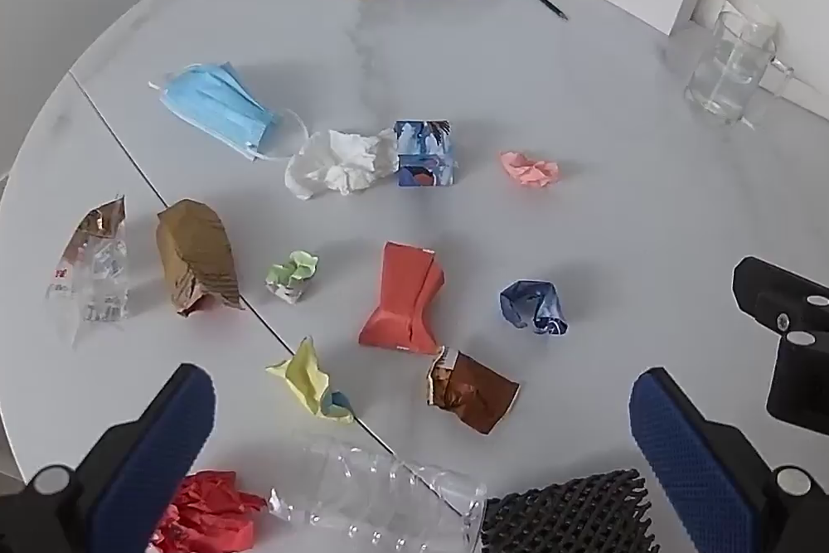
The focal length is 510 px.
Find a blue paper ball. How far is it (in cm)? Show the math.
Position in the image: (534, 308)
Edges: (500, 307), (561, 307)
Apparent span = 561 - 500 = 61 px
Actual span ~ 4.5 cm
Depth = focal length * actual span / apparent span = 510 * 4.5 / 61 = 37.6 cm
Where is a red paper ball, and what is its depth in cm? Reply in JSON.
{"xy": [206, 514], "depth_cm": 25.5}
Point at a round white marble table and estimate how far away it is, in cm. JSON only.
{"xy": [596, 195], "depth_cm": 46.4}
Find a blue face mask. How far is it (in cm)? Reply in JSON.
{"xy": [219, 108], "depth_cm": 46.1}
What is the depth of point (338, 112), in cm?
50.7
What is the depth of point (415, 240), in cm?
42.2
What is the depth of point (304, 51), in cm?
56.7
